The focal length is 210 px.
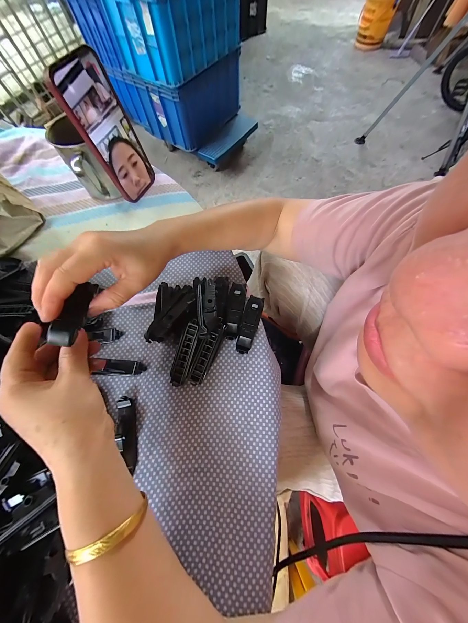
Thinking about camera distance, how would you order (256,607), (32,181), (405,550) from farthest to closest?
(32,181), (256,607), (405,550)

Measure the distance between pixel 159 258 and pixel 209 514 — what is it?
0.262 m

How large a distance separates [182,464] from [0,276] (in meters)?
0.345

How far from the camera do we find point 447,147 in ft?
4.774

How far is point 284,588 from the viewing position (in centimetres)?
68.1

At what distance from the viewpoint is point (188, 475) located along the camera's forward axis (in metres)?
0.224

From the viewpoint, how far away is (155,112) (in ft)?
4.407

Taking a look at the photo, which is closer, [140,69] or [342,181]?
[140,69]

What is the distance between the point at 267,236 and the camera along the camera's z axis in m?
0.316

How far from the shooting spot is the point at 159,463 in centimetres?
22.8

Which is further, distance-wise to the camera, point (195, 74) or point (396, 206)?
point (195, 74)

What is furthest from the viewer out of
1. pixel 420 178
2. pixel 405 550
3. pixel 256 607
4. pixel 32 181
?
pixel 420 178

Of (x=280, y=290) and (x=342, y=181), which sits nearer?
(x=280, y=290)

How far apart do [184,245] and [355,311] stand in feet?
0.750

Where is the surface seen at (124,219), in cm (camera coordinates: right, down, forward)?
(-18.4, -15.5, 35.7)

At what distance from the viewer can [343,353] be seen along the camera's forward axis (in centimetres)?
26.7

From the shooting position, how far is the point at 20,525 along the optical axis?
17.5 cm

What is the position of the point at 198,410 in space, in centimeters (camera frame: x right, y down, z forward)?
(-4.1, 11.5, 24.5)

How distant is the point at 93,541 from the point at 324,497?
0.359m

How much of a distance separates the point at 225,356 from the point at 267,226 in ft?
0.634

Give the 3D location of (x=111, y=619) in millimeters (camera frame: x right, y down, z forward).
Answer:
(-75, 190, 131)

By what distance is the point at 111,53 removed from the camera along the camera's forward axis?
4.878ft

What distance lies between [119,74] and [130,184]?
210.5 cm
